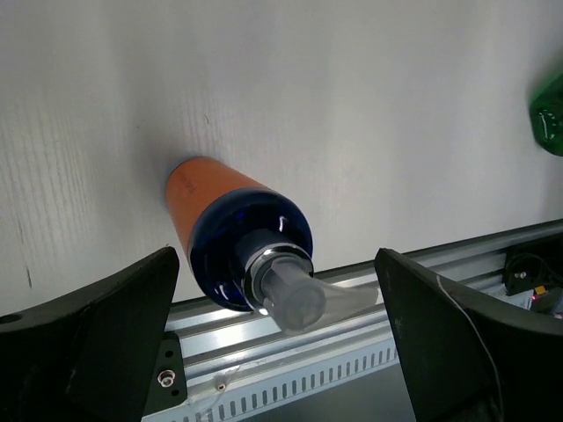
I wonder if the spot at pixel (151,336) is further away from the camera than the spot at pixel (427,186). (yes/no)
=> No.
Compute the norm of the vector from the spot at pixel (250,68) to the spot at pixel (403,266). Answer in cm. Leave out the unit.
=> 19.6
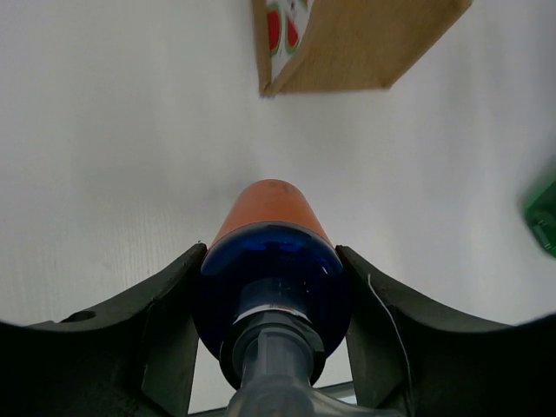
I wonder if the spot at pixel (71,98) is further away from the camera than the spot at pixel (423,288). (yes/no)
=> No.
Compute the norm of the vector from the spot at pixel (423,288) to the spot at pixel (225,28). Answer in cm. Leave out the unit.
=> 33.2
